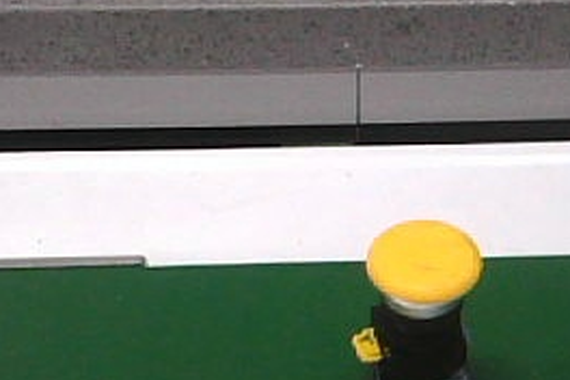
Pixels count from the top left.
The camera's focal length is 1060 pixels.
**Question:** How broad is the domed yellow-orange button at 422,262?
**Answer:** 3.8 cm.

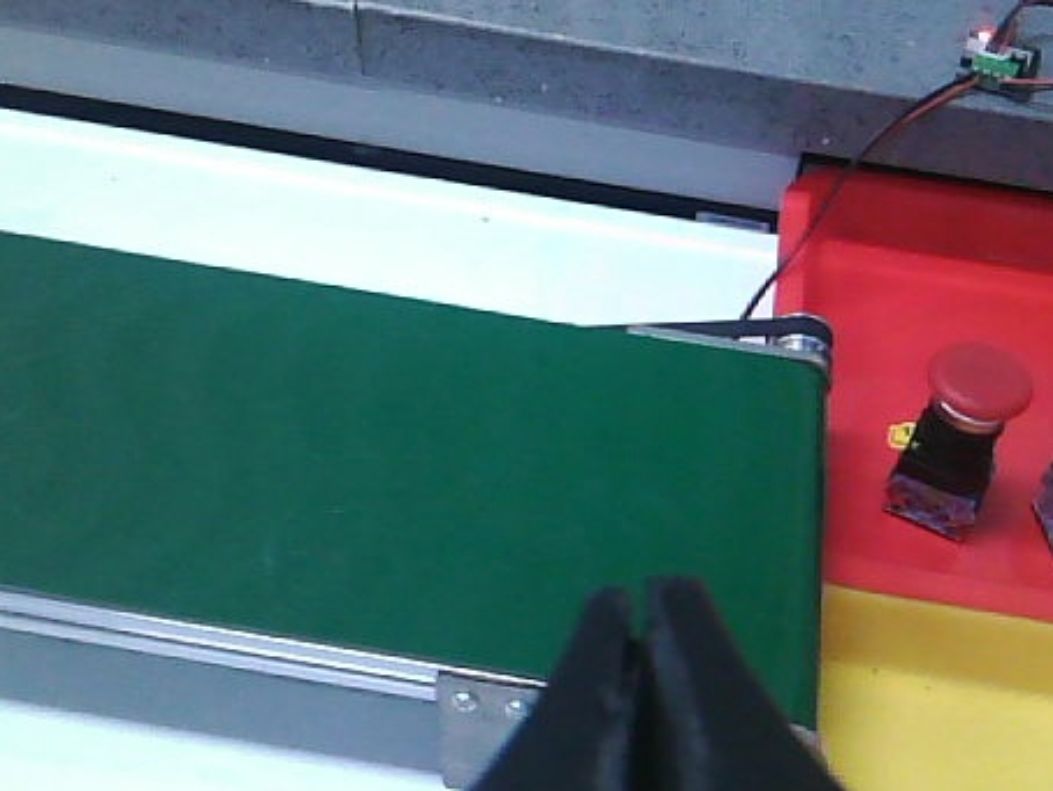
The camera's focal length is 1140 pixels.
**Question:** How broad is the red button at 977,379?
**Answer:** 3.7 cm.

